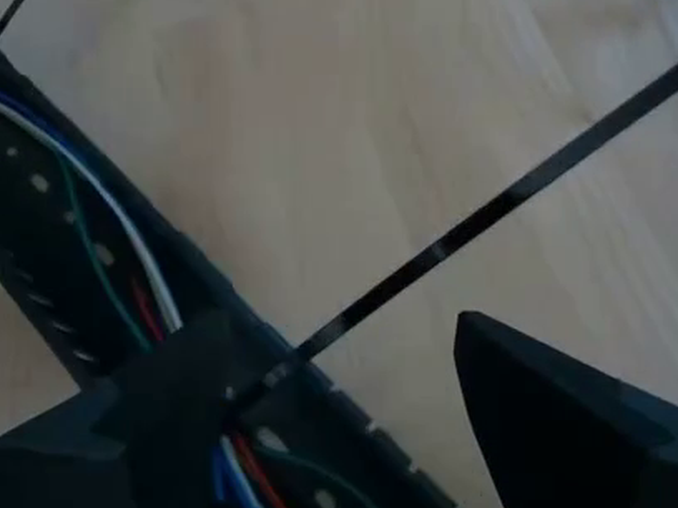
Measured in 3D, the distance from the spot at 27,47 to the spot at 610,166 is 279 millimeters.
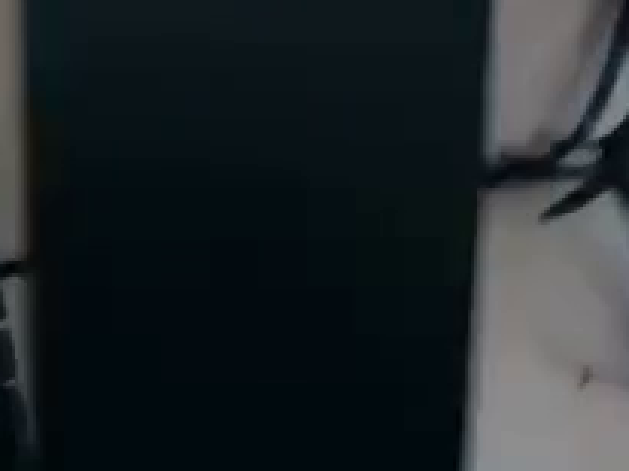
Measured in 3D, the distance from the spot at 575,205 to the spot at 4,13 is 193 millimeters.
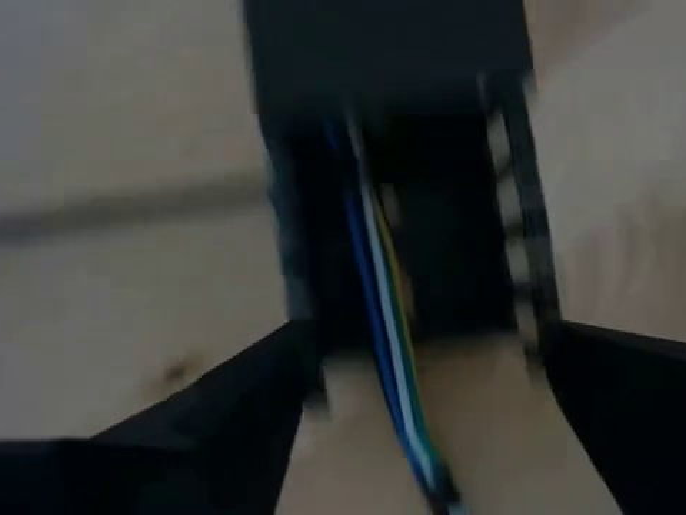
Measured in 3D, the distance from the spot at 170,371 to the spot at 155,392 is 7 millimeters.
